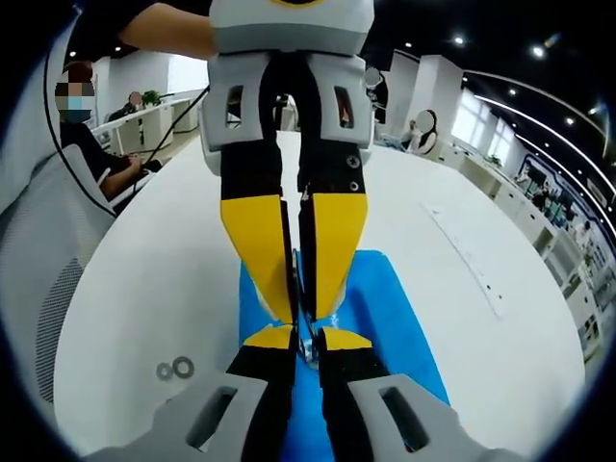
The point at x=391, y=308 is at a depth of 15.0 centimetres.
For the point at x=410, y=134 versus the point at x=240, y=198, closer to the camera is the point at x=240, y=198.
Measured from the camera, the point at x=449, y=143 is 257.2 centimetres away.
